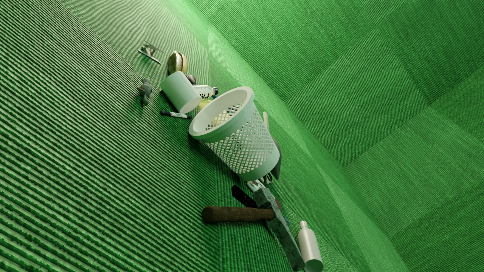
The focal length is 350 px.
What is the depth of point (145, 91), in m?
0.80
